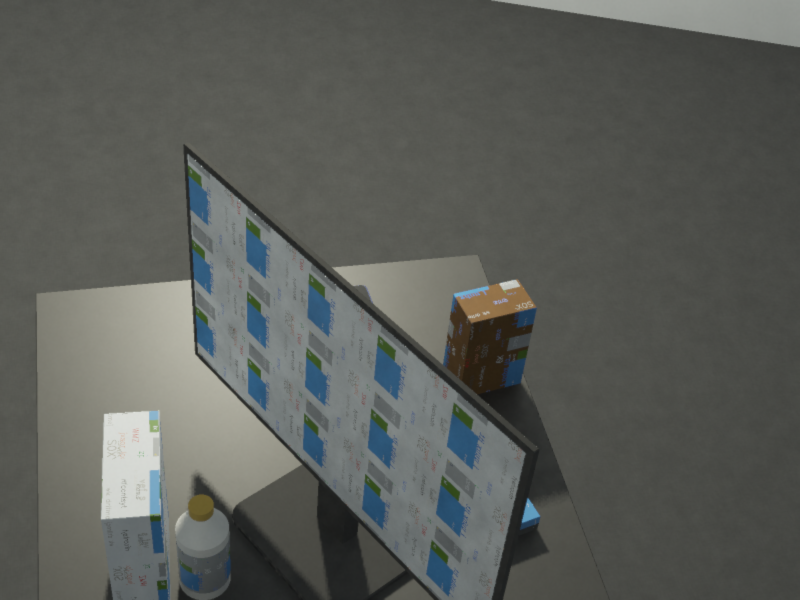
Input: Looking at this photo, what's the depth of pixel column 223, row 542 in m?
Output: About 1.5m from the camera.
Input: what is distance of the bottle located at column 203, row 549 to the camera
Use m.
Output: 1.5m or so.
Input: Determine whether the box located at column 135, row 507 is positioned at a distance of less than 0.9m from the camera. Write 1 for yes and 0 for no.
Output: 0
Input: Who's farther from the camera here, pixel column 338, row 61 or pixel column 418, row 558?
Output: pixel column 338, row 61
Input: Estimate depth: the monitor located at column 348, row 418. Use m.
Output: About 1.4m.
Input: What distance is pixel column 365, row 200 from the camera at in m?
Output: It's roughly 3.3m from the lens.
